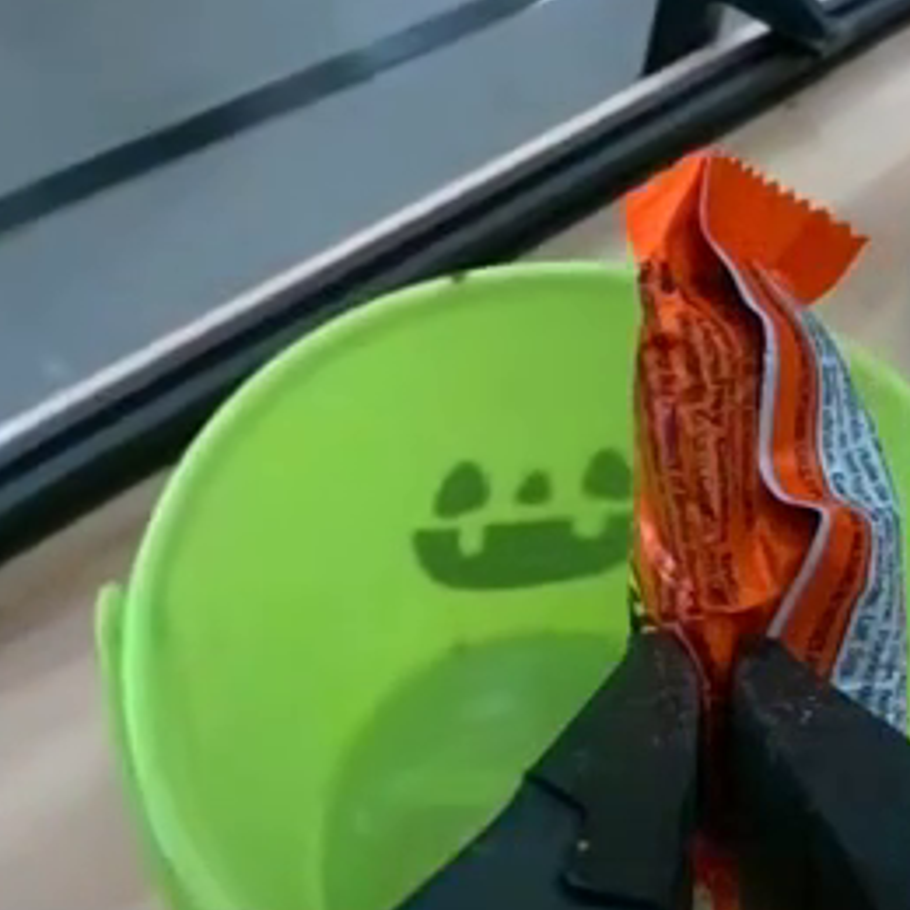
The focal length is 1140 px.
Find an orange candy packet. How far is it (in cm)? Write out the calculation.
Position in the image: (764, 551)
Edges: (639, 456), (877, 444)
Size in the image = sqrt((877 - 639)^2 + (456 - 444)^2) = 238 px
True size ≈ 2.5 cm
Depth = focal length * true size / size in the image = 1140 * 2.5 / 238 = 12.0 cm
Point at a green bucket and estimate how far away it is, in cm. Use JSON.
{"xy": [362, 624], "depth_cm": 25.7}
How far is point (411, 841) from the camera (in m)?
0.26
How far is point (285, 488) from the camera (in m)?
0.21
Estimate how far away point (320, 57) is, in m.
1.79
